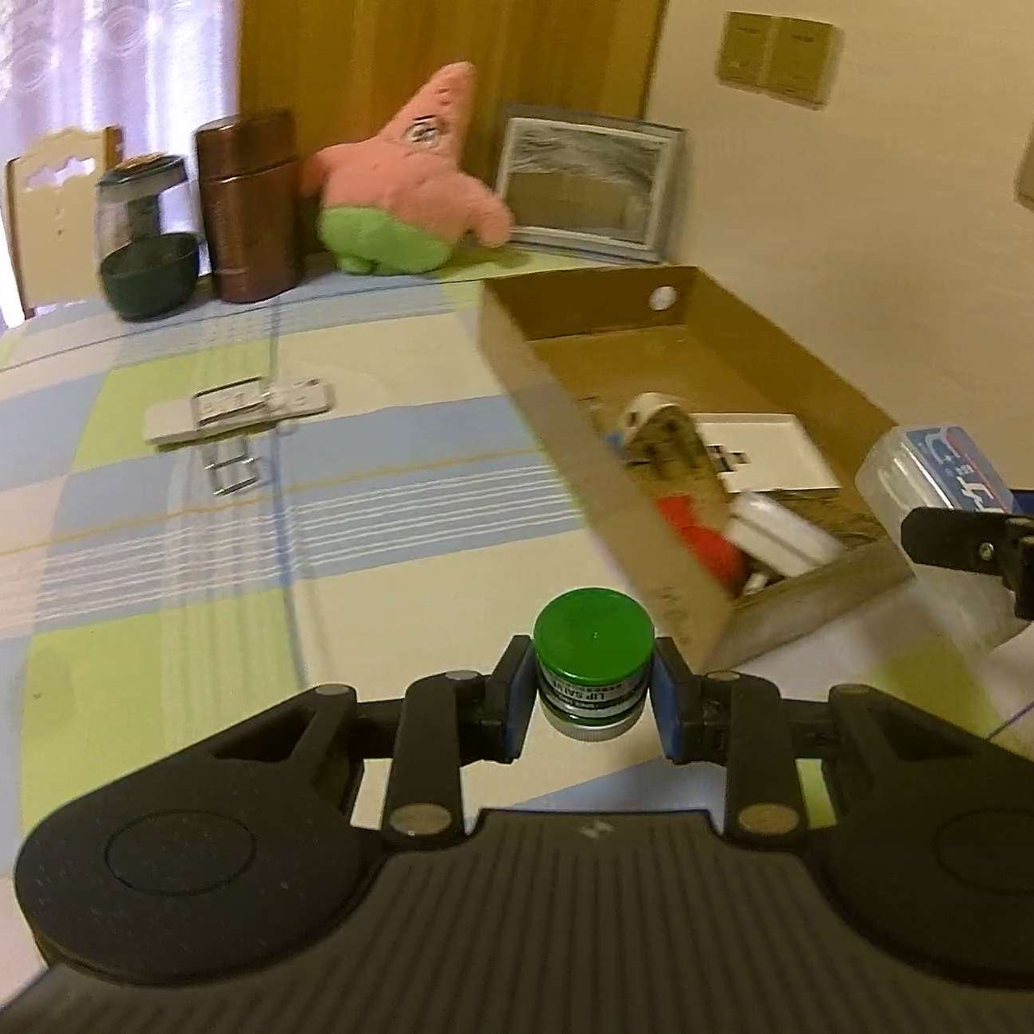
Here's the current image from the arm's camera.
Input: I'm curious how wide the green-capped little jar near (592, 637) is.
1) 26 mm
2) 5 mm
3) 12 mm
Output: 1
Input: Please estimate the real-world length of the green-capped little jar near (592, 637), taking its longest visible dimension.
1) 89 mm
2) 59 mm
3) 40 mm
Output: 3
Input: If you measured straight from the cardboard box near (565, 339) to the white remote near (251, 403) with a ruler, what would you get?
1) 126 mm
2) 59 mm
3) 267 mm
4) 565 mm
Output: 3
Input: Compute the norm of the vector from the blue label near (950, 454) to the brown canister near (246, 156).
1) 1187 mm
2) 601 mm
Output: 2
